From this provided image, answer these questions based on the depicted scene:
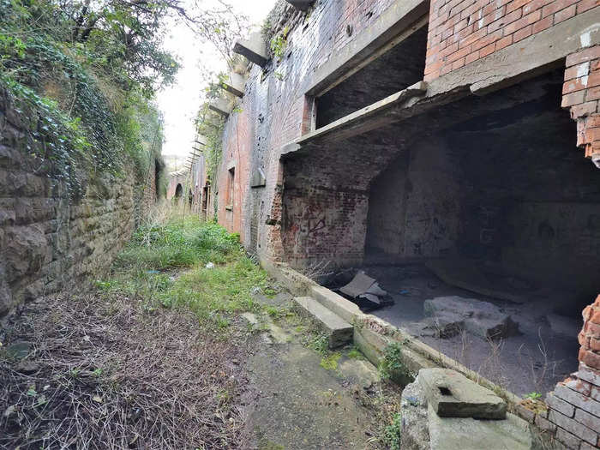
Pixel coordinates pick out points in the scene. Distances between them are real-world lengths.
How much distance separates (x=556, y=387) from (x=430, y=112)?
5.02 metres

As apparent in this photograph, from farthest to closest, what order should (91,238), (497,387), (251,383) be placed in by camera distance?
(91,238) → (251,383) → (497,387)

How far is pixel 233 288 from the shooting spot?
5488 millimetres

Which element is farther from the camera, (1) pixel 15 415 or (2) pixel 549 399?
(2) pixel 549 399

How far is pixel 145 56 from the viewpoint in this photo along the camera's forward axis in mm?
6680

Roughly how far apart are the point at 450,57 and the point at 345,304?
11.0ft

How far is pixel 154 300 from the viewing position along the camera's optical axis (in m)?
3.71

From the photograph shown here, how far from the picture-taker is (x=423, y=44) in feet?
15.6

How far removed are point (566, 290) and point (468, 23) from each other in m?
7.18

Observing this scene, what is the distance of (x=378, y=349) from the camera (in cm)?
336

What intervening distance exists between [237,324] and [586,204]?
8442mm

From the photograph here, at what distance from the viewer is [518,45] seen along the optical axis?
2.13m

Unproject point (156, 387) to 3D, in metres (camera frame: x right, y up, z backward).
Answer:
(-1.05, -1.19, -2.07)

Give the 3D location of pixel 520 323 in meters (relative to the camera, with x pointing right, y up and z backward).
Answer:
(4.07, -1.82, -5.22)

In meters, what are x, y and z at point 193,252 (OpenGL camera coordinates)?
(-2.78, -0.72, -7.38)

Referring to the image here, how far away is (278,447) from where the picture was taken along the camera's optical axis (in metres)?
2.18

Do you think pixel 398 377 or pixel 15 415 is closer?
pixel 15 415

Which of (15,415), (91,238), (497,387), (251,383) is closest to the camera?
(15,415)

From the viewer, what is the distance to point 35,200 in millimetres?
2473

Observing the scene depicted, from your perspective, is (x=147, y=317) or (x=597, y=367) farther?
(x=147, y=317)

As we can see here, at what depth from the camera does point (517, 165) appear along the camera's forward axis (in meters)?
7.78

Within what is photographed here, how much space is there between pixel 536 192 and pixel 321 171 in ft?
20.1

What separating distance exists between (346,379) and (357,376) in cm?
14
